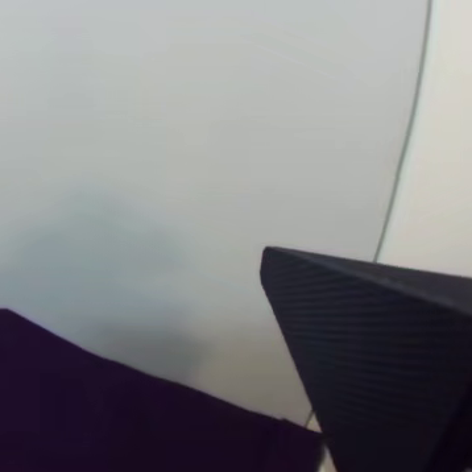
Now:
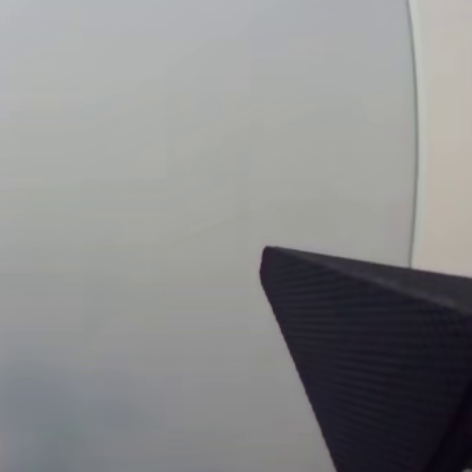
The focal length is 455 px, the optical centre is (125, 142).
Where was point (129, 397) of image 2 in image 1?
[46, 183]
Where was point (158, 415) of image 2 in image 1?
[86, 210]
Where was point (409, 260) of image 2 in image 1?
[424, 48]
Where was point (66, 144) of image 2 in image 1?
out of view
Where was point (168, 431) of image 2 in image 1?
[100, 233]
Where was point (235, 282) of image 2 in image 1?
[181, 32]
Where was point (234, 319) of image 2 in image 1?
[181, 83]
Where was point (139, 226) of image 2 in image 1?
out of view
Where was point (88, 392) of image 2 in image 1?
out of view
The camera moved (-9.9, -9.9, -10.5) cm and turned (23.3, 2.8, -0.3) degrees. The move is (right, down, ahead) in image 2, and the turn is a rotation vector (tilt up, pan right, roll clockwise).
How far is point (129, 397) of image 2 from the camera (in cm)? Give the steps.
In image 1: (46, 183)
Lens distortion: too large to triangulate
Depth ≈ 47.3 cm
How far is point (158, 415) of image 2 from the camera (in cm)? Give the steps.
In image 1: (86, 210)
Lens distortion: too large to triangulate
Depth ≈ 47.9 cm
